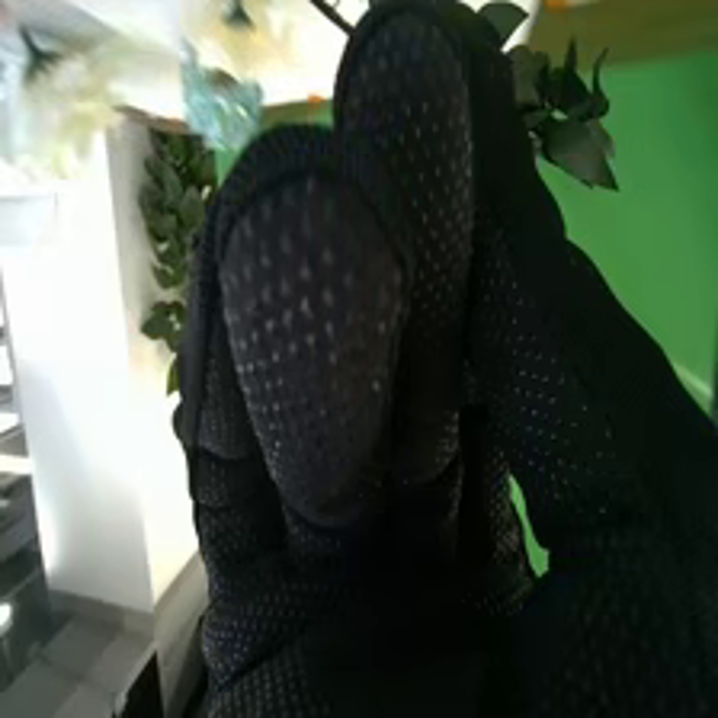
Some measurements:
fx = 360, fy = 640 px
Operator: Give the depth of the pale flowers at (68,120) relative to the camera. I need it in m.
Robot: about 0.18m
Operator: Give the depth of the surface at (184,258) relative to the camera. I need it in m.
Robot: about 2.76m
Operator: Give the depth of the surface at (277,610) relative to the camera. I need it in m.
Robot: about 0.07m
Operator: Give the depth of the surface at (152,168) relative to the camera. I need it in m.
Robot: about 2.72m
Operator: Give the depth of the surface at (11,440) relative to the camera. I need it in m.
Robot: about 3.15m
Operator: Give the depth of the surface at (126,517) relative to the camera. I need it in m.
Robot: about 2.80m
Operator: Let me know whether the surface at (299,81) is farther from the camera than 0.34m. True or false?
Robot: false
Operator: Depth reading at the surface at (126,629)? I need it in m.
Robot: about 2.92m
